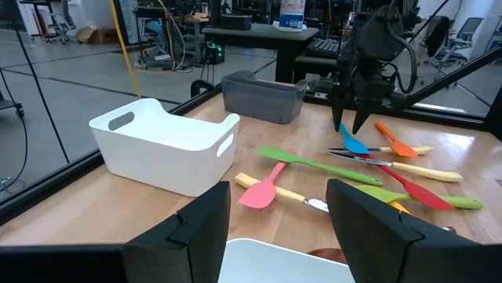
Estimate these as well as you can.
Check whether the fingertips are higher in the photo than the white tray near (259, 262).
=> Yes
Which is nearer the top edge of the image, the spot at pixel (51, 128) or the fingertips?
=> The spot at pixel (51, 128)
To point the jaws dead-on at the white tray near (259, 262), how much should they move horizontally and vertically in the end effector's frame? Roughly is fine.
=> Left: 1 centimetre / down: 10 centimetres
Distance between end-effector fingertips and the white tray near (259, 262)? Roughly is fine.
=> 11 centimetres
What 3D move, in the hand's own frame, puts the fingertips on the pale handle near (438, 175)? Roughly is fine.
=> Right: 29 centimetres / down: 13 centimetres / forward: 27 centimetres
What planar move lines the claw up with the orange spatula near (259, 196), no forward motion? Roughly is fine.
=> Left: 0 centimetres / down: 11 centimetres
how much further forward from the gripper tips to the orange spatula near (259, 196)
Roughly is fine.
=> 18 centimetres
